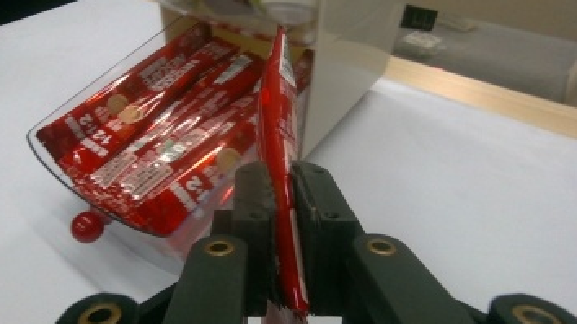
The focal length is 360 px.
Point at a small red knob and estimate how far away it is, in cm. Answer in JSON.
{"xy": [88, 222], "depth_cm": 19.0}
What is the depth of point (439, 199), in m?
0.248
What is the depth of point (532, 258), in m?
0.216
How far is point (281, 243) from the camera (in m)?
0.084
